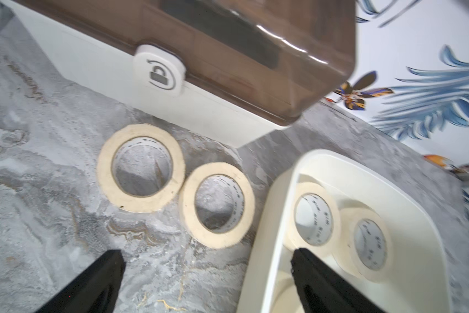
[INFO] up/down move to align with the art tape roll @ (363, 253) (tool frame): 23.0 centimeters down
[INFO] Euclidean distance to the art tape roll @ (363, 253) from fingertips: 41.6 centimeters
